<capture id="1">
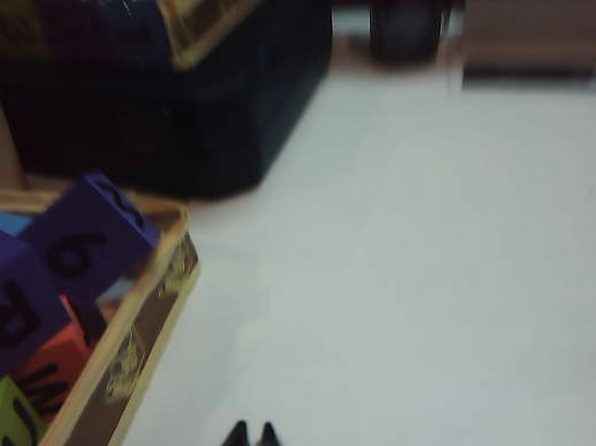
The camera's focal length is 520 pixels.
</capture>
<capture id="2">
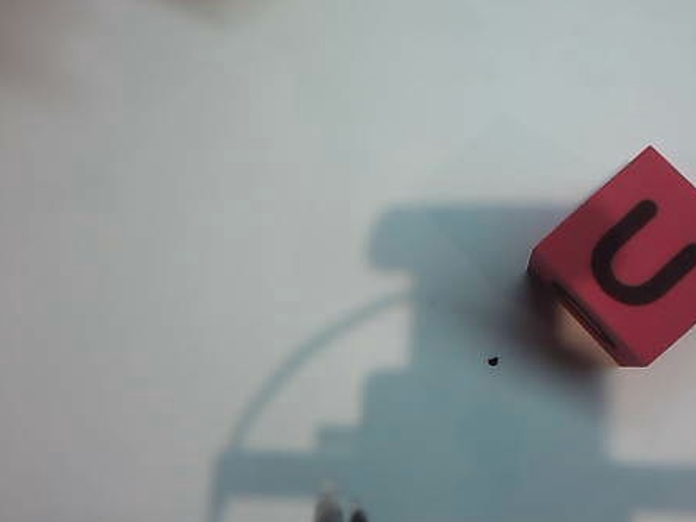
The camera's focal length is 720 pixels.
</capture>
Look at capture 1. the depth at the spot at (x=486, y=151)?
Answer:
About 45.6 cm
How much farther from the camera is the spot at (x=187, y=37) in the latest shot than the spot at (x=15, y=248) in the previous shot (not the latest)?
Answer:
8.0 cm
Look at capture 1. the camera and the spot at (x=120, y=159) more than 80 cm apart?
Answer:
No
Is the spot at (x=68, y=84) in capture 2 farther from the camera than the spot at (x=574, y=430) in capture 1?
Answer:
Yes
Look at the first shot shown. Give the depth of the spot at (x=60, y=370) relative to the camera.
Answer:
About 26.7 cm
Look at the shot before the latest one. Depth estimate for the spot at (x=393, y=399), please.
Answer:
About 28.2 cm
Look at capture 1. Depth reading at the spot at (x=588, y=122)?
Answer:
About 47.7 cm
